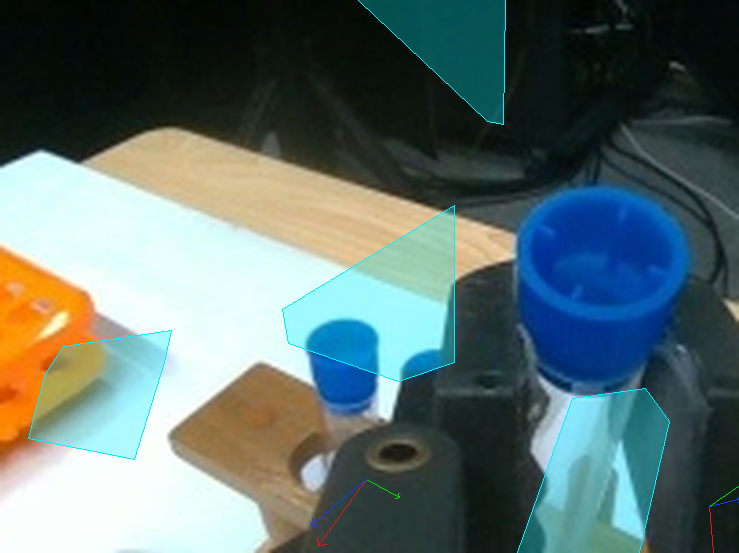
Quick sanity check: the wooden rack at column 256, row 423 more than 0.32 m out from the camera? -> Nope.
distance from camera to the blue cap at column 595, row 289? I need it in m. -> 0.07 m.
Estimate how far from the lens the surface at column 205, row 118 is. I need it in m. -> 1.59 m.
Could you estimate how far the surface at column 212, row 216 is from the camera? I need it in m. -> 0.53 m.
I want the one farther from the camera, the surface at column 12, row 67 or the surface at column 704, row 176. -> The surface at column 704, row 176.
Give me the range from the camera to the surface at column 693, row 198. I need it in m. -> 1.59 m.
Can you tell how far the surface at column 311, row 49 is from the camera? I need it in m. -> 1.58 m.
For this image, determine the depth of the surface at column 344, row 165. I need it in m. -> 1.70 m.
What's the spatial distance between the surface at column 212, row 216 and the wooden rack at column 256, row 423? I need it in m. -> 0.33 m.
